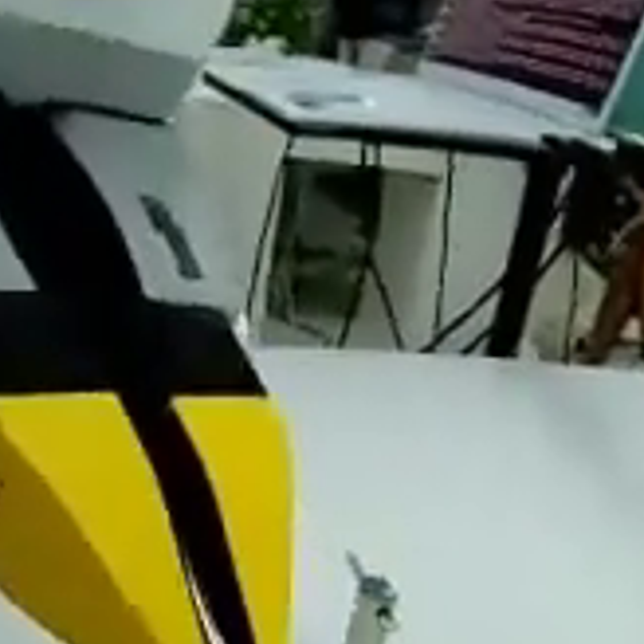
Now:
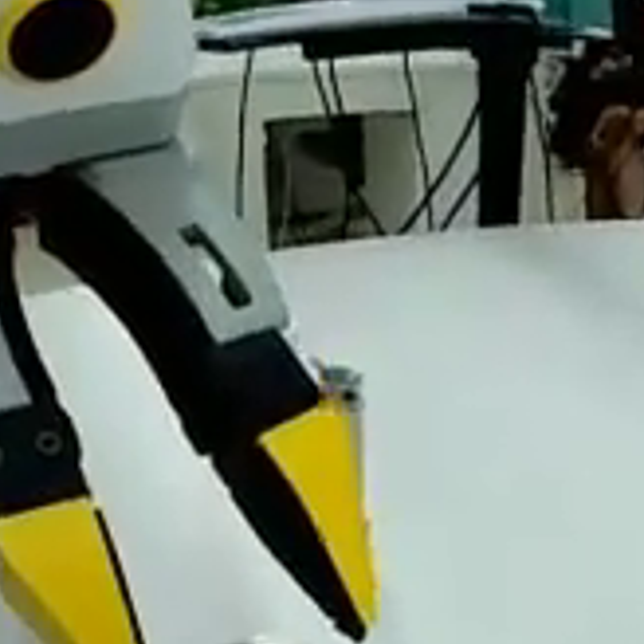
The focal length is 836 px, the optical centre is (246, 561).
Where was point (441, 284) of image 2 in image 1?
[457, 416]
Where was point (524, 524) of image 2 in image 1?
out of view
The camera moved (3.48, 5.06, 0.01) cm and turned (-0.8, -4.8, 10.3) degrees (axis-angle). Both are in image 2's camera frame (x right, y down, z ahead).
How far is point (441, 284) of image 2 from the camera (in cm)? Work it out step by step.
In image 1: (457, 416)
Lens distortion: too large to triangulate
Depth by eye ~ 48.7 cm
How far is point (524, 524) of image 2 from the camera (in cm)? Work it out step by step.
In image 1: out of view, so can't triangulate
Depth by eye ~ 29.3 cm
